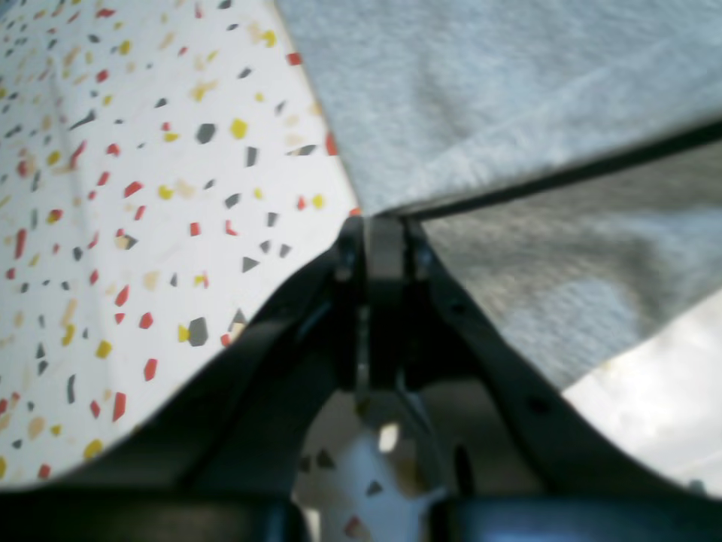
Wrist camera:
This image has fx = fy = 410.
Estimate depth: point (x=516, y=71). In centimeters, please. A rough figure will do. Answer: It's roughly 16cm from the lens.
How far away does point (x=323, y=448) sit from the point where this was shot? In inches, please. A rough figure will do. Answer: 6in.
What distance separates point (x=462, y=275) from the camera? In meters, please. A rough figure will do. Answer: Its depth is about 0.15m.
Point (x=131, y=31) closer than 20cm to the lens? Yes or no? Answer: no
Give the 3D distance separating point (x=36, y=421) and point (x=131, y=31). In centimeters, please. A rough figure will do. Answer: Roughly 25cm.
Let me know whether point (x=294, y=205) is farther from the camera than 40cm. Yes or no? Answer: no
